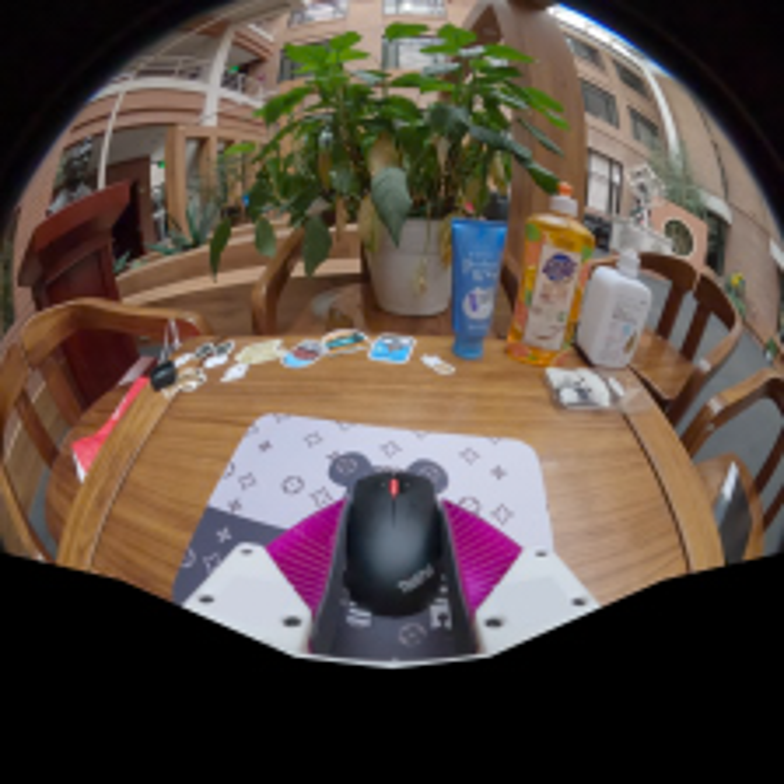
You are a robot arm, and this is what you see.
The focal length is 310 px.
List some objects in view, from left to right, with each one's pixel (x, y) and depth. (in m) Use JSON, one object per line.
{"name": "sticker", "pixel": [232, 372], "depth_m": 0.335}
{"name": "sticker", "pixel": [267, 351], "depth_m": 0.372}
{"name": "white patterned mouse pad", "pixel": [285, 467], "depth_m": 0.230}
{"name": "sticker", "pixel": [306, 351], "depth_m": 0.370}
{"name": "sticker", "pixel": [344, 341], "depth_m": 0.387}
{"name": "sticker", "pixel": [393, 348], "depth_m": 0.376}
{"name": "sticker", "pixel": [439, 365], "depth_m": 0.345}
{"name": "blue squeeze tube", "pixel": [477, 246], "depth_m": 0.279}
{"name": "orange soap bottle", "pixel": [558, 250], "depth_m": 0.262}
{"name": "clear plastic packet", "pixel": [600, 390], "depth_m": 0.295}
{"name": "white pump bottle", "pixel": [617, 306], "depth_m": 0.290}

